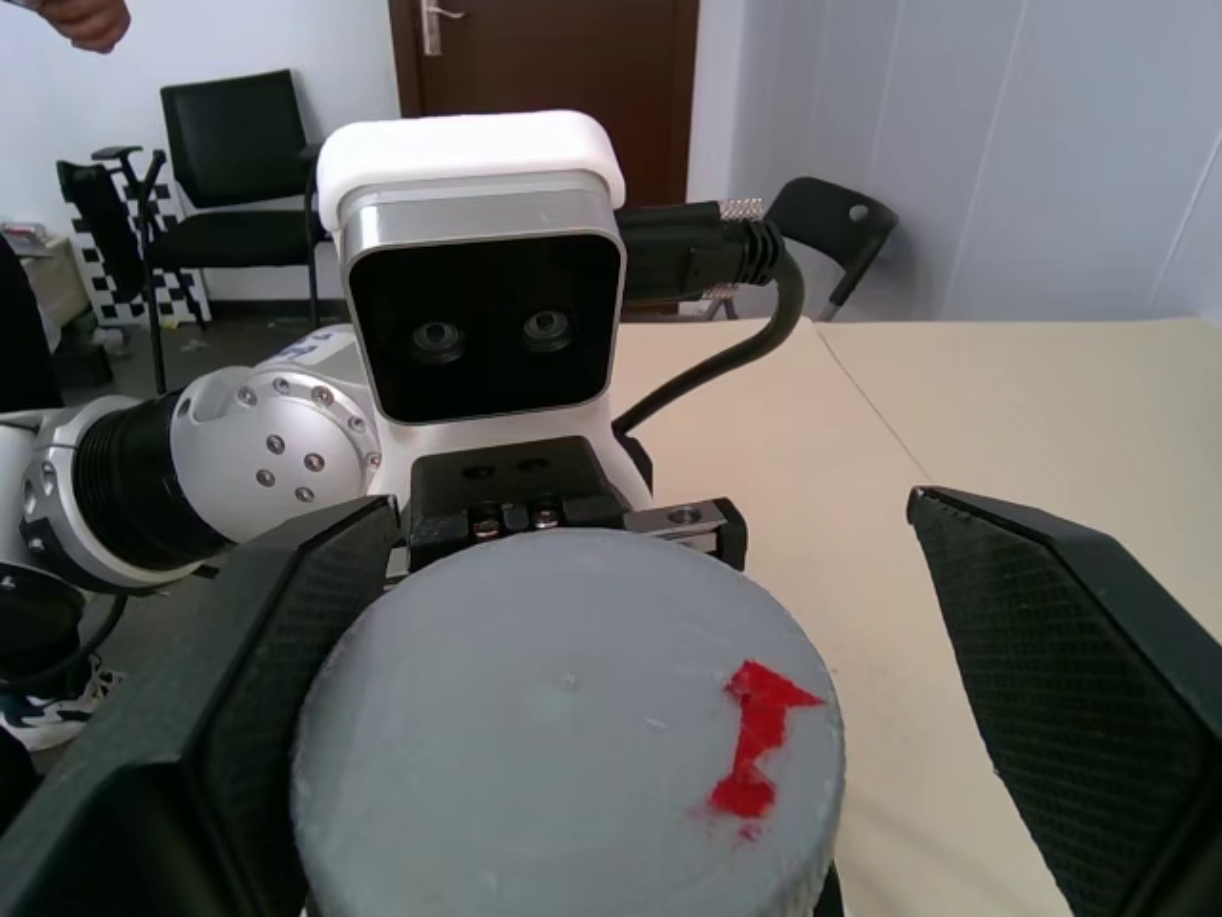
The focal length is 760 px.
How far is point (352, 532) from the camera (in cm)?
8.1
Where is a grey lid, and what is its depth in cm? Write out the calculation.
Position in the image: (520, 726)
Opposite edges: (300, 723), (841, 723)
Size in pixels = 841 - 300 = 541 px
True size ~ 4.9 cm
Depth = focal length * true size / size in pixels = 760 * 4.9 / 541 = 6.9 cm
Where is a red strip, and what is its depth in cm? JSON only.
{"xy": [766, 696], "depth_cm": 6.9}
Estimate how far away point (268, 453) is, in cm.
20.6
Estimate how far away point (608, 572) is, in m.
0.080
